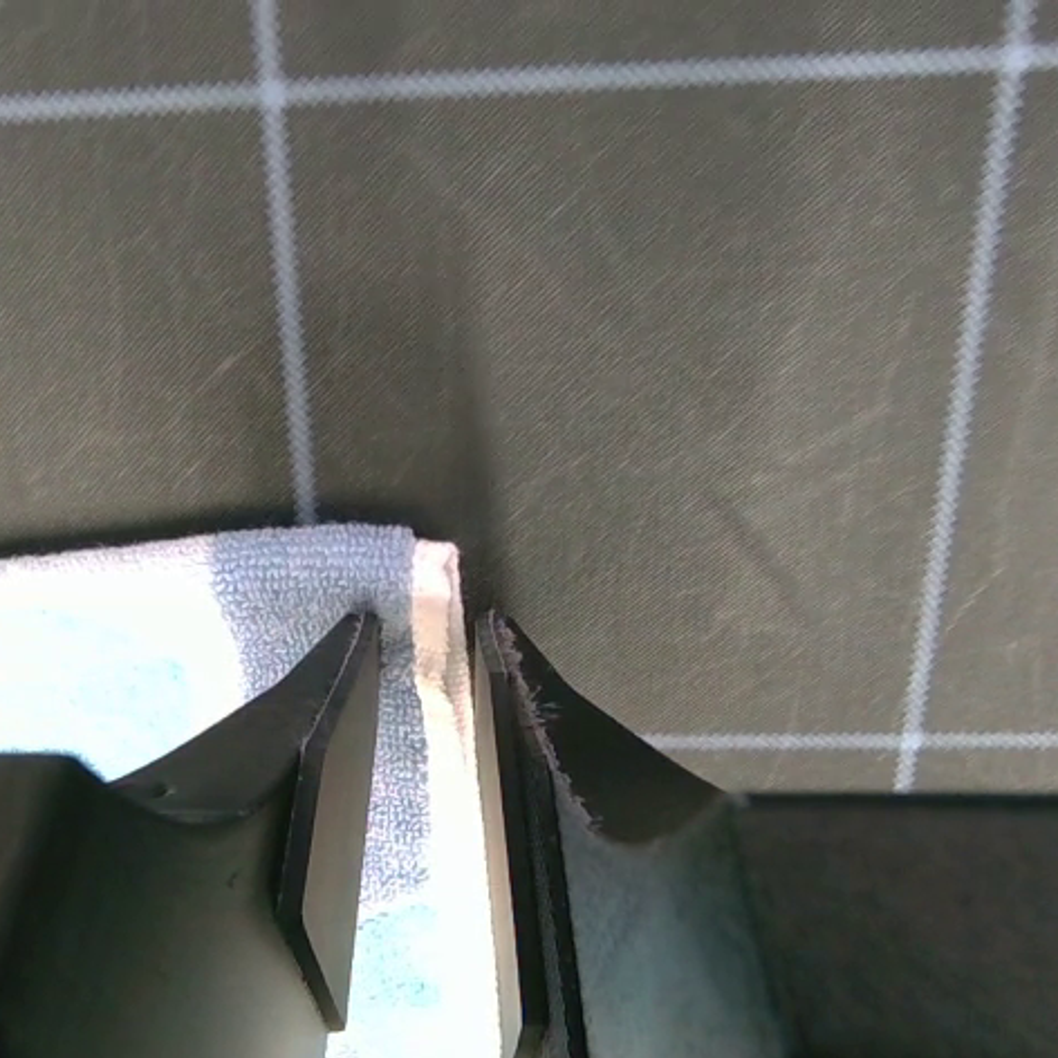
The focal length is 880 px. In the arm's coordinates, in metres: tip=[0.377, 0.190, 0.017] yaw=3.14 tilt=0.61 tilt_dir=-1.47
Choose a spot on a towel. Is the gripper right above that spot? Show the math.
Towel: at (101, 655)
Spot straight below the gripper: (424, 641)
Error right in the image ≈ -0.059 m
Error up in the image ≈ -0.006 m
Image right, in the arm's axes = (cos(yaw), sin(yaw)) = (cos(3.14), sin(3.14)) = (-1.000, 0.002)
Image up, in the arm's axes = (-sin(yaw), cos(yaw)) = (-0.002, -1.000)
Move = error right × image right + error up × image up = -0.059 × (-1.000, 0.002) + (-0.006) × (-0.002, -1.000) = (0.059, 0.006) m
New position = tip + move = (0.377, 0.190) + (0.059, 0.006) = (0.436, 0.196) m
Distance to move = √(0.059² + 0.006²) = 0.059 m
Lined up (within 0.02 m)? 0.059 ≥ 0.02, so no
